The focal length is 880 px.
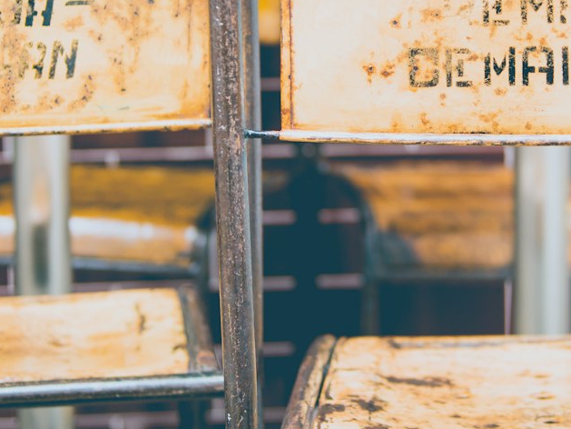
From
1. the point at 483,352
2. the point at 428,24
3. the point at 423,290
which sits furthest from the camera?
the point at 423,290

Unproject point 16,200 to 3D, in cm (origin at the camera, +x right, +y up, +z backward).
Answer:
(-35, 2, -119)

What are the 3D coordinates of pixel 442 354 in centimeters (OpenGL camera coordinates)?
(16, -14, -91)

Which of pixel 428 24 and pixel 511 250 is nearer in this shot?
pixel 428 24

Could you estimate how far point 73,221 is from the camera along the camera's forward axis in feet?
4.62

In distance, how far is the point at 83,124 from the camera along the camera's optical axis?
2.44 feet

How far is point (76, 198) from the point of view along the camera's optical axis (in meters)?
1.49

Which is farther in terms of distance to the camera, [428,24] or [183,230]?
[183,230]

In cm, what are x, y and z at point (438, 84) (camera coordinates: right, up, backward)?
(11, 9, -63)

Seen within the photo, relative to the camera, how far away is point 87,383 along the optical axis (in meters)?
0.80

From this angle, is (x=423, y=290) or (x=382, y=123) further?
(x=423, y=290)

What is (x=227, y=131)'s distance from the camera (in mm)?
660

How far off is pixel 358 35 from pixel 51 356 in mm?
511

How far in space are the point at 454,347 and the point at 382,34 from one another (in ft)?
1.36

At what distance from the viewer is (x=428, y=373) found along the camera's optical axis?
87 centimetres

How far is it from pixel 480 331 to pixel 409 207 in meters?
0.62

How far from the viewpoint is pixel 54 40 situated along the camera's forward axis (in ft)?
2.38

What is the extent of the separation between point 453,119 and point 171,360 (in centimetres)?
41

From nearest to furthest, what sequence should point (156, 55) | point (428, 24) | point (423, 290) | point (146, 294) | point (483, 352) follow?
1. point (428, 24)
2. point (156, 55)
3. point (483, 352)
4. point (146, 294)
5. point (423, 290)

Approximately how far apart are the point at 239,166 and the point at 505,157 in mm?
1299

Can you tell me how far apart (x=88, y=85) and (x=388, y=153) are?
3.93 feet

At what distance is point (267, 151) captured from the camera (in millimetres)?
1867

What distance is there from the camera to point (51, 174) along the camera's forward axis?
46.4 inches
